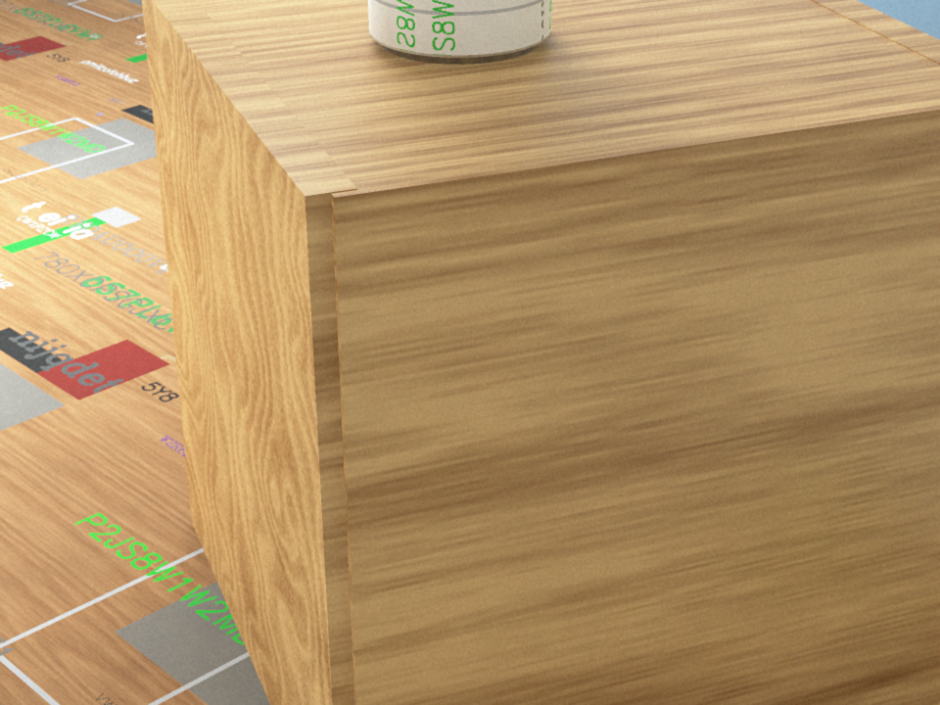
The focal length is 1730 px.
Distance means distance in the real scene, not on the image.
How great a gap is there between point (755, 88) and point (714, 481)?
0.491ft

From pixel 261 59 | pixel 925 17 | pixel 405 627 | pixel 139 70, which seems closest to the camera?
pixel 405 627

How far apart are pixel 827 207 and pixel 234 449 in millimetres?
281

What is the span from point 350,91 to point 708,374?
0.558 feet

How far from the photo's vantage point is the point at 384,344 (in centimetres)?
58.5

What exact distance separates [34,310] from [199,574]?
33.9 centimetres

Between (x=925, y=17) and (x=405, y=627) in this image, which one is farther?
(x=925, y=17)

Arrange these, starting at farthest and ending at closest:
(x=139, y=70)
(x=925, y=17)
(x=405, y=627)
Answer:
(x=139, y=70), (x=925, y=17), (x=405, y=627)

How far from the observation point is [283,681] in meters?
0.736

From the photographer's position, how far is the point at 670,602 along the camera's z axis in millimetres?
683

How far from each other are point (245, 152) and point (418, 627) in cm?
18.6

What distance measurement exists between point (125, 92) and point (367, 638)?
992 millimetres

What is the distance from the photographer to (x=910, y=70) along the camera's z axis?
667 millimetres

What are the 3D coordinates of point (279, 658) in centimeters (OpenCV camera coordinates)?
(-8.1, 13.0, 73.6)

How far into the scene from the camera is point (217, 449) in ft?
2.607

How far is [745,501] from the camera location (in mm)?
675

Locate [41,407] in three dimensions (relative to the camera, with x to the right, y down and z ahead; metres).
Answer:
(-0.253, 0.033, 1.022)

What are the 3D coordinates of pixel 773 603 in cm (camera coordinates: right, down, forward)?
(12.3, 10.2, 70.4)

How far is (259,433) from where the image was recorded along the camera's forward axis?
693mm

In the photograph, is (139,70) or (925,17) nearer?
(925,17)

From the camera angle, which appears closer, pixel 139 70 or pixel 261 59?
pixel 261 59

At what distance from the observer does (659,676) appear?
0.698 meters

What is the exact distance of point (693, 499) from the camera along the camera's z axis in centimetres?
66.5
